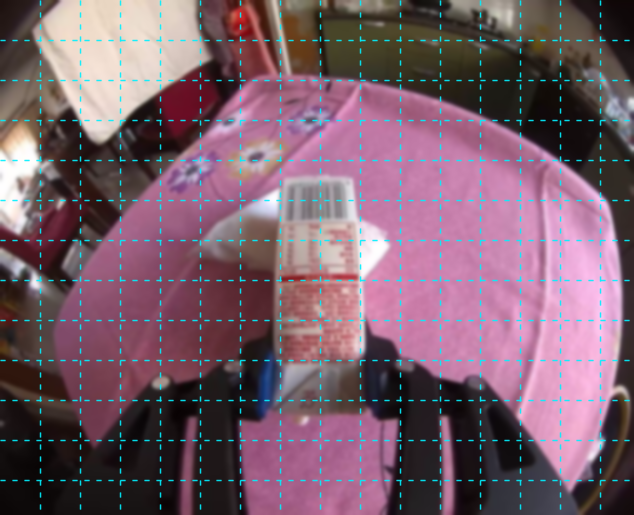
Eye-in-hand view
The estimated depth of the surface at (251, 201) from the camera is 0.212 m.
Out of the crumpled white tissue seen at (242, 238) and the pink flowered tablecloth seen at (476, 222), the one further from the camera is the pink flowered tablecloth.
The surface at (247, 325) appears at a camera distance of 0.159 m.
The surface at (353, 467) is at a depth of 0.106 m.
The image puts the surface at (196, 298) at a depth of 0.173 m.
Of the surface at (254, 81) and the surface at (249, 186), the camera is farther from the surface at (254, 81).
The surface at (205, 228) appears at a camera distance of 0.206 m.
